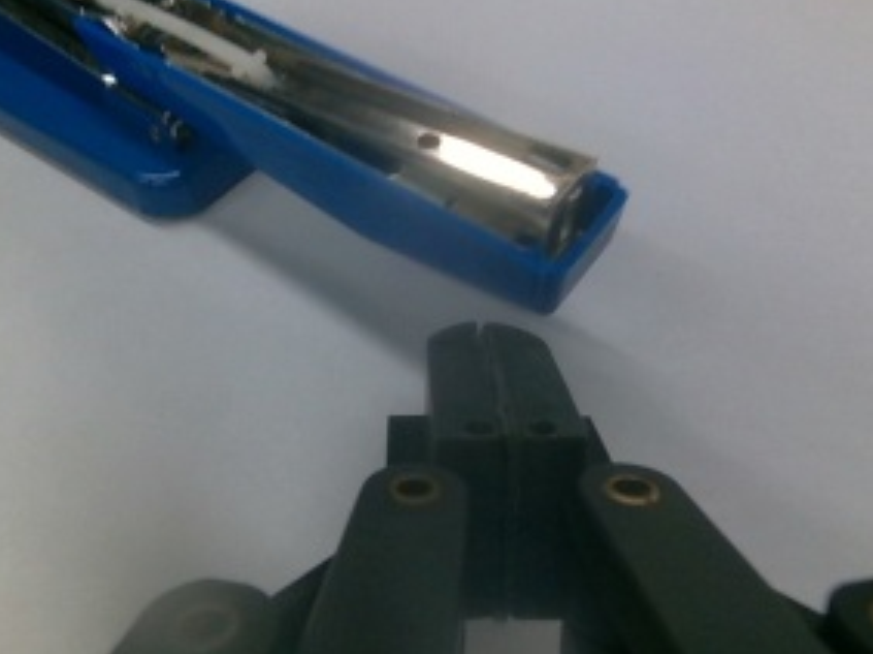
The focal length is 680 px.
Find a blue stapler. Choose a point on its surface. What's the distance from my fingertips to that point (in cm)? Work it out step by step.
Where the fingertips would meet: at (473, 376), depth ≈ 11.2 cm
Blue stapler: at (162, 91), depth ≈ 13.4 cm
Forward = object depth − fingertip depth = 13.4 − 11.2 = 2.2 cm
Right of the fingertips ≈ -6.0 cm
Down from the fingertips ≈ -5.6 cm
Total distance = √(forward² + right² + down²) = √(2.2² + (-6.0)² + (-5.6)²) = 8.5 cm
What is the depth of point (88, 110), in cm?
15.2
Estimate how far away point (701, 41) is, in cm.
19.1
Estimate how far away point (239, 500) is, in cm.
11.5
